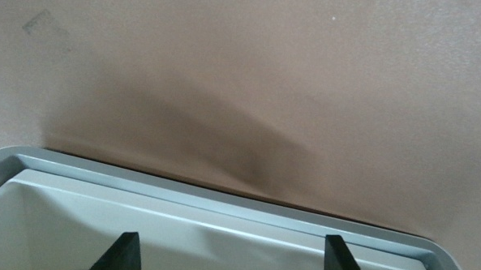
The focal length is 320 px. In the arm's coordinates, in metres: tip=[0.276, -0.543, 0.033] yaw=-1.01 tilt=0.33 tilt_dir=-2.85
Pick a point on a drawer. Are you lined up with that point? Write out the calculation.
Drawer: pixel (233, 206)
Spot straight below the gripper: (236, 233)
Offset right in the image ≈ -0.003 m
Offset up in the image ≈ 0.010 m
Image right, in the arm's axes = (cos(yaw), sin(yaw)) = (cos(-1.01), sin(-1.01)) = (0.532, -0.847)
Image up, in the arm's axes = (-sin(yaw), cos(yaw)) = (0.847, 0.532)
Move = offset right × image right + offset up × image up = -0.003 × (0.532, -0.847) + 0.010 × (0.847, 0.532) = (0.007, 0.008) m
Goal = tip + move = (0.276, -0.543) + (0.007, 0.008) = (0.283, -0.535) m
Distance to move = √(0.007² + 0.008²) = 0.011 m
Lined up (within 0.02 m)? 0.011 < 0.02, so yes
